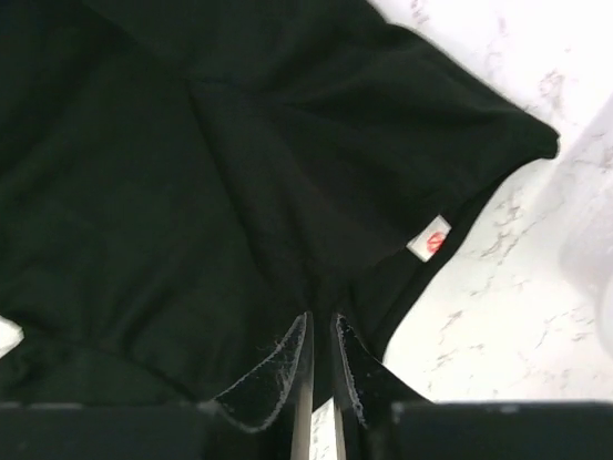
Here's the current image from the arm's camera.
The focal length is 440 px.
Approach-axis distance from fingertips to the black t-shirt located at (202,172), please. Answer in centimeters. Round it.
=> Roughly 16 cm ahead of the tips.
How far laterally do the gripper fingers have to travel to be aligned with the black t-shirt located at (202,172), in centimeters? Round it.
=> Just about 8 cm to the left.
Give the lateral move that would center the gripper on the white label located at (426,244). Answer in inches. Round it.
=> That's 3 in to the right.
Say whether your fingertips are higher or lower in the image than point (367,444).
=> In the image, the fingertips appear higher than point (367,444).
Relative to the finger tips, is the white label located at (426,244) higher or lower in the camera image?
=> In the camera image, the white label located at (426,244) appears higher than the finger tips.
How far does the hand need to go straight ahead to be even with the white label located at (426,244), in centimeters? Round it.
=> Roughly 13 cm.
